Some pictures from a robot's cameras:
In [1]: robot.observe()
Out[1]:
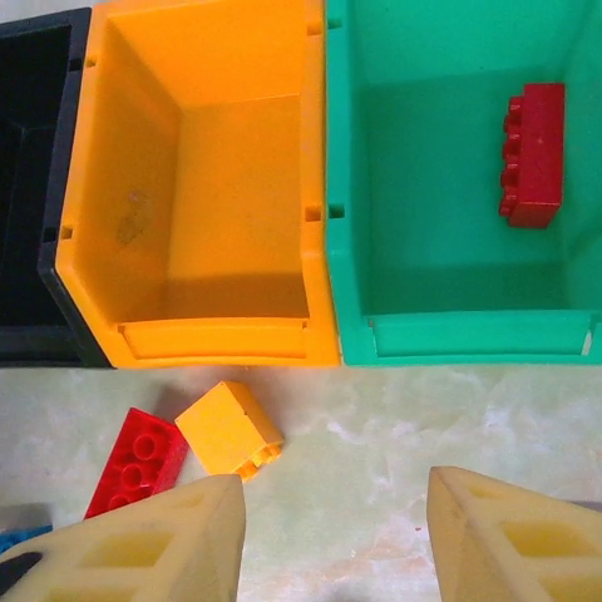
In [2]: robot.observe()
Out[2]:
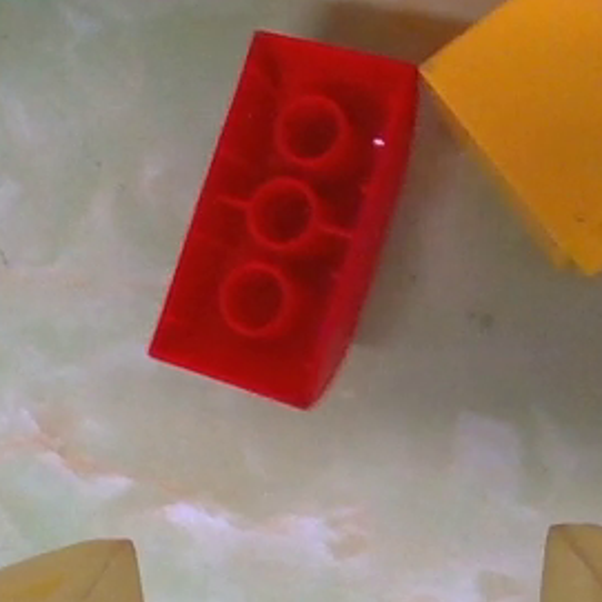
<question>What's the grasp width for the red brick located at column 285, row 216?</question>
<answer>Around 0.035 meters.</answer>
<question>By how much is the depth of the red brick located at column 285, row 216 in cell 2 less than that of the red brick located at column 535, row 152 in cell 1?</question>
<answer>0.070 meters.</answer>
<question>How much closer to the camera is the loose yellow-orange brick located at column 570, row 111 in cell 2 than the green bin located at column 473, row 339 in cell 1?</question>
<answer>0.074 meters.</answer>
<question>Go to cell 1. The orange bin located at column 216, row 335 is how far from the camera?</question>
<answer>Around 0.233 meters.</answer>
